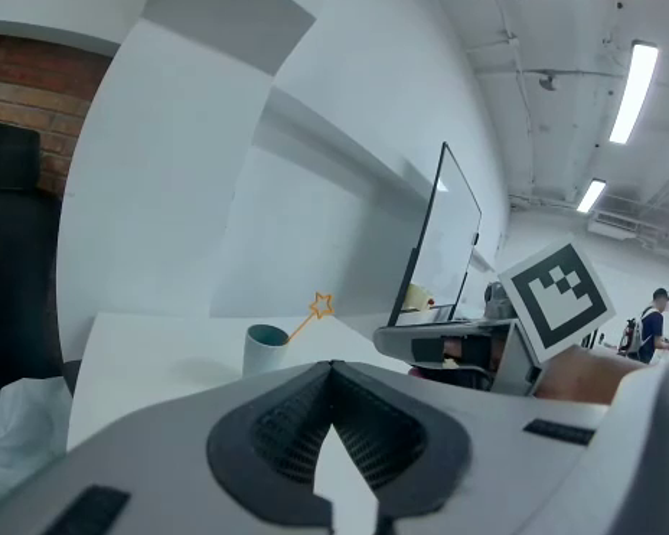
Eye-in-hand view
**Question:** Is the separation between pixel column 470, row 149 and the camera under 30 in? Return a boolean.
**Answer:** False

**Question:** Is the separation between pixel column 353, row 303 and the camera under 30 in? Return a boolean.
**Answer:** False

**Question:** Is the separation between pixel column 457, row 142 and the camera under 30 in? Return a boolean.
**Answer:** False

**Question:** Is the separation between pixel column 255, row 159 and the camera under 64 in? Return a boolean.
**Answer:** True

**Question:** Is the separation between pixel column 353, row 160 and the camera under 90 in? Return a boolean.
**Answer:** True

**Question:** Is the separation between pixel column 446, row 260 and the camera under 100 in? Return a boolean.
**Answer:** True

